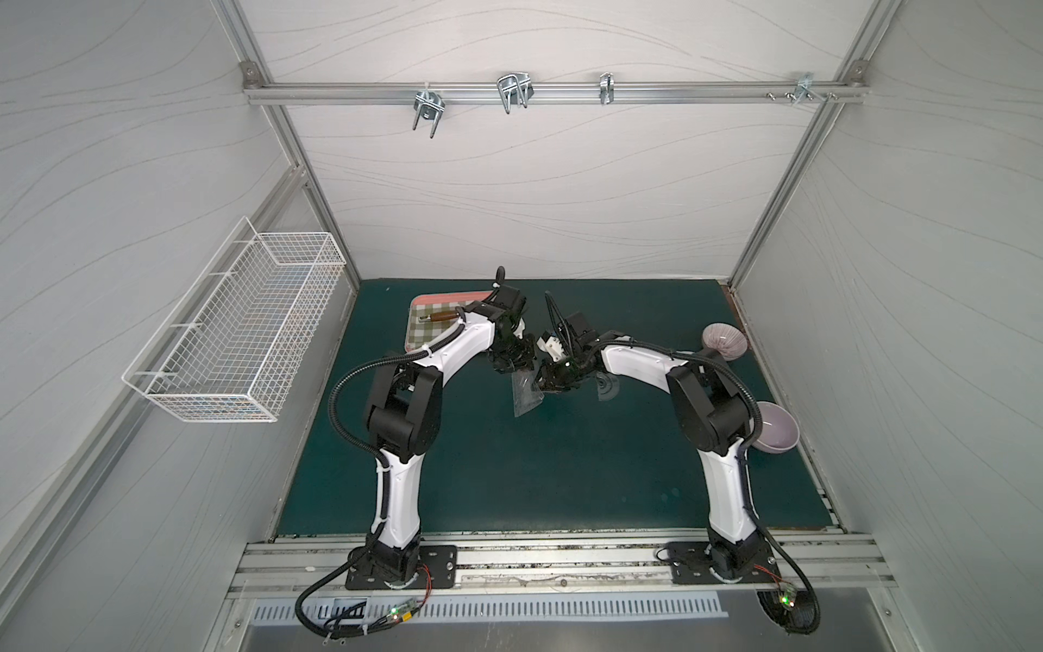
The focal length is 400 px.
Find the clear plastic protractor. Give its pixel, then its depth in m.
(608, 386), 1.012 m
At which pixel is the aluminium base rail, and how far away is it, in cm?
(290, 568), 75.9 cm
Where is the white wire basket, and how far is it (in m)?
(231, 345), 0.693 m
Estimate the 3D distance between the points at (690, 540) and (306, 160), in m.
1.181
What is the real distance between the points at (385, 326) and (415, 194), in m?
0.375
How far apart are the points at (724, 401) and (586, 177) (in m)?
0.654
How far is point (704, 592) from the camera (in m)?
0.733
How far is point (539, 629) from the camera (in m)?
0.697
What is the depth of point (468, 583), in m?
0.738
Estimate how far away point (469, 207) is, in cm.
106.6
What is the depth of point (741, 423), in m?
0.573
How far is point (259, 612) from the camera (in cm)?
70.6
